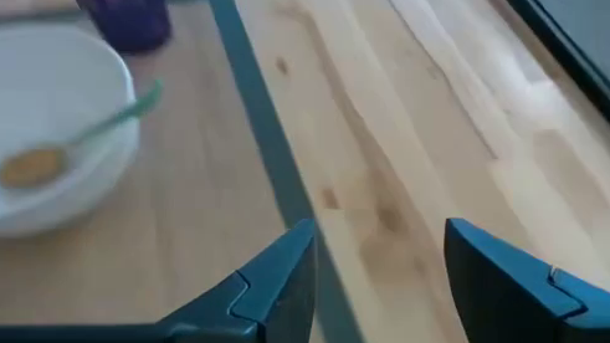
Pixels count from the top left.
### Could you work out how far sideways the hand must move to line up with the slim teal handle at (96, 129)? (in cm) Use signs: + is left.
19.9

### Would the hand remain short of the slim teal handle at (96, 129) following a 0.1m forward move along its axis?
yes

